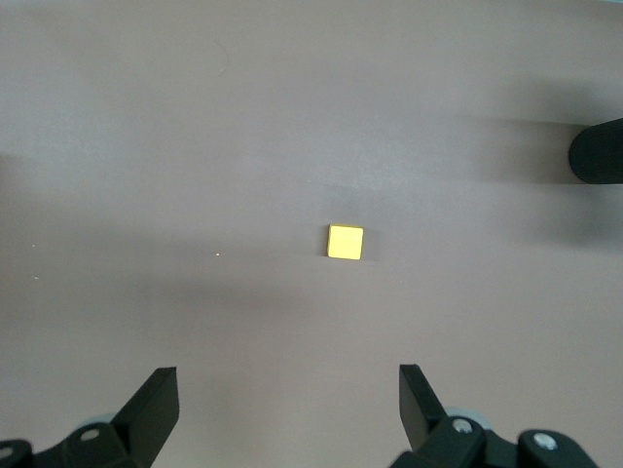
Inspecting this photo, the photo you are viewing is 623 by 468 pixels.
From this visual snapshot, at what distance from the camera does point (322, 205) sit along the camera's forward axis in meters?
0.627

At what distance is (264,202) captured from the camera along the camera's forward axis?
626 millimetres

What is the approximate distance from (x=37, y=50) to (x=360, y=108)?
1.734ft

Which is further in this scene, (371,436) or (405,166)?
(371,436)

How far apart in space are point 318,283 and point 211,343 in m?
0.214

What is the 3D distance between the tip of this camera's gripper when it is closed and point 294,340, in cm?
50.2

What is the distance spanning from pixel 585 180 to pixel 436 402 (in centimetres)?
65.5

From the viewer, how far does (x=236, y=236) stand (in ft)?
2.074

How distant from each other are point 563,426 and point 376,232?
0.486 m

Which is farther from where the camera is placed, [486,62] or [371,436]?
[371,436]

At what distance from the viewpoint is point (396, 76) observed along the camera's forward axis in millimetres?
605

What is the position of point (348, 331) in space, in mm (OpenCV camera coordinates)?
(58, 166, 649)

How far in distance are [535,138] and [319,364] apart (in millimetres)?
523

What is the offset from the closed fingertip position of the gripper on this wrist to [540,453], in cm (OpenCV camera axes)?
(6.6, -0.6, -7.3)

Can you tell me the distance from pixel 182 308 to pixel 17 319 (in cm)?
29.1

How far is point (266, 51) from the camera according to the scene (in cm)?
60.1

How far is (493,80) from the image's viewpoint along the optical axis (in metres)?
0.605

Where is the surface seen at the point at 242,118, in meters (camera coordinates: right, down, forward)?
(-0.116, -0.190, 0.612)

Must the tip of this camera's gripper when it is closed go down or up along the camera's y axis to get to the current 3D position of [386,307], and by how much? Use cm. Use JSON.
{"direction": "down", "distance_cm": 6.3}

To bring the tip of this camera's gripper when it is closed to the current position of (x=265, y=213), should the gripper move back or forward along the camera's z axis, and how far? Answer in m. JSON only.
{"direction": "forward", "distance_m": 0.465}

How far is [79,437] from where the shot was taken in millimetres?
103

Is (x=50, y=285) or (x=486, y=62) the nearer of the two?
(x=486, y=62)

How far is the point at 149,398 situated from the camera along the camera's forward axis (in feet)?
0.412

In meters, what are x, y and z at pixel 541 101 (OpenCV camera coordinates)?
(0.371, -0.217, 0.608)

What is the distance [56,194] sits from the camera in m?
0.625
